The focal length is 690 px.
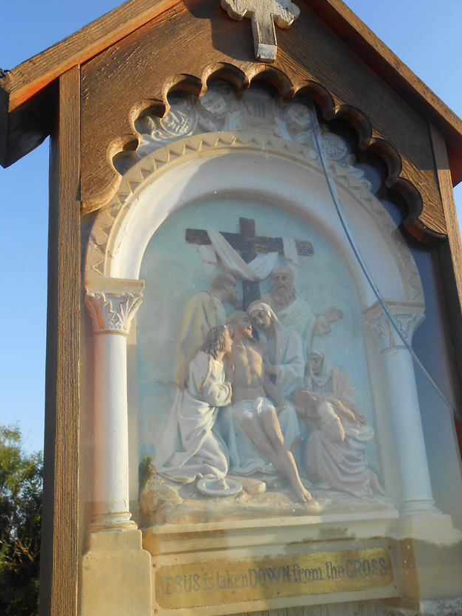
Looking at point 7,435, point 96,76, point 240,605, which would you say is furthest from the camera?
point 7,435

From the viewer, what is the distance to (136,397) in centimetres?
380

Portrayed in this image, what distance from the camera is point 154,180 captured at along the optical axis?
4.27 meters

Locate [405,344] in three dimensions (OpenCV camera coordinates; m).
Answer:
(1.10, 0.23, 4.33)

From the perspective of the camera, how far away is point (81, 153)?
3.93 meters

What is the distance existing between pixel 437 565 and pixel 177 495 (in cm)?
152

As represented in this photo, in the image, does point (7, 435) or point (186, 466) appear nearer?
point (186, 466)

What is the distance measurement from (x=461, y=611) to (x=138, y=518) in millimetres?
1835

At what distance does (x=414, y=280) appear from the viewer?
14.9ft

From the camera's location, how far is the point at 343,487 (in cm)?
391

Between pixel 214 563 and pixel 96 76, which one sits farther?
pixel 96 76

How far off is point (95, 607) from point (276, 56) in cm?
353

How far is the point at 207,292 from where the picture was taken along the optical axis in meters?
4.24

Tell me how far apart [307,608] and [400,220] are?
2.56 m

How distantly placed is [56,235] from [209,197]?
110 cm

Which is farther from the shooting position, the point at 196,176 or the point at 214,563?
the point at 196,176

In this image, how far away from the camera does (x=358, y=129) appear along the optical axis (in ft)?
15.5

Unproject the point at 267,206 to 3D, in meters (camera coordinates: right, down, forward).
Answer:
(0.25, -0.68, 4.62)

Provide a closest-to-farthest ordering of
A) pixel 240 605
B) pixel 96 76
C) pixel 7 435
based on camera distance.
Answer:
pixel 240 605
pixel 96 76
pixel 7 435

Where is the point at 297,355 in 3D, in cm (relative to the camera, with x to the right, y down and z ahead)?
(41, 29, 427)

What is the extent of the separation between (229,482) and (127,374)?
806 millimetres

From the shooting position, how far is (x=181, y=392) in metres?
3.91

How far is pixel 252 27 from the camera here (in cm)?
467
